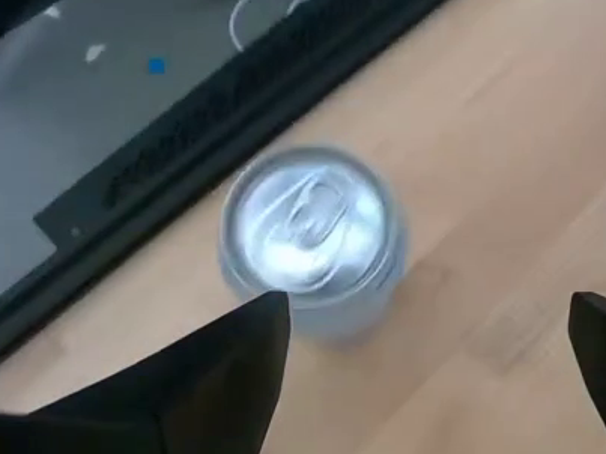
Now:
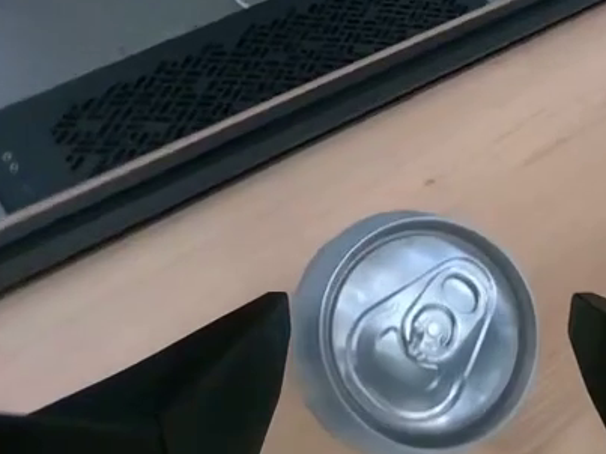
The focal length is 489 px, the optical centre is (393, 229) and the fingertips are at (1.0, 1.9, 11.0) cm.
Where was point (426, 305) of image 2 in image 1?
[300, 209]
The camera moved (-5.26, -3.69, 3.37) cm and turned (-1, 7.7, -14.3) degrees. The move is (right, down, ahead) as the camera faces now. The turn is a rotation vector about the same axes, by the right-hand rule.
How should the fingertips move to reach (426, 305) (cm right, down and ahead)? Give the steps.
Same point in image 1: (300, 209)
Lens distortion: small
Corrected for the turn = (300, 209) rotated by (1, -7.7, 14.3) degrees = (240, 168)
Parallax in x = 240 - 426 = -186 px
Pixels from centre = 240 - 393 = -153 px
Depth = (focal length * move right - pixels from centre * move ahead) / parallax = (489 * (-5.26) - (-153) * 3.37) / (-186) = (-2572.14 - (-515.61)) / (-186) = -2056.53 / (-186) = 11.1 cm
Right of the camera = (x - centre x) * depth / focal length = (426 - 393) * 11.1 / 489 = 0.7 cm
Down from the camera = (y - centre y) * depth / focal length = (305 - 229) * 11.1 / 489 = 1.7 cm
From the fingertips = (right, down, depth) - fingertips = (0.7, 1.7, 11.1) - (1.0, 1.9, 11.0) = (-0.3, -0.2, 0.1) cm
Between the fingers? yes
